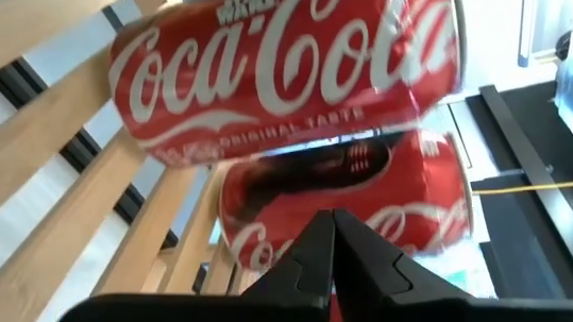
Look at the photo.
Query: Depth reading at the surface at column 405, row 263?
Result: The camera is separated from the surface at column 405, row 263 by 2.7 inches.
Query: closer one? the surface at column 391, row 171 / the surface at column 426, row 82
Result: When the surface at column 391, row 171 and the surface at column 426, row 82 are compared by distance to the camera, the closer is the surface at column 426, row 82.
Query: Length of the straight line joining the surface at column 426, row 82 and the surface at column 558, row 0?
Result: The distance separating the surface at column 426, row 82 and the surface at column 558, row 0 is roughly 124.7 inches.
Query: When you look at this photo, can you tell me which of the two, the surface at column 144, row 100 or the surface at column 484, row 43, is positioned farther away from the camera that took it?
Result: Ranking the surface at column 144, row 100 and the surface at column 484, row 43 by depth, the farther comes out as the surface at column 484, row 43.
Query: need distance the surface at column 144, row 100 to the surface at column 484, row 43
Result: Taking depth into account, the surface at column 144, row 100 and the surface at column 484, row 43 are 129.7 inches apart.
